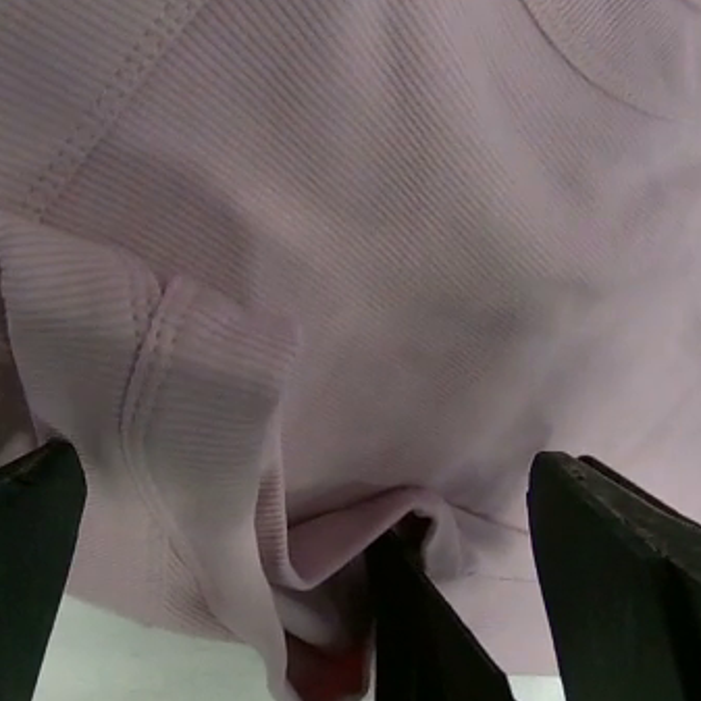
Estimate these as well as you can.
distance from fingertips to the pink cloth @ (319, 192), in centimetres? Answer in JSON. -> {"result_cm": 5.6}
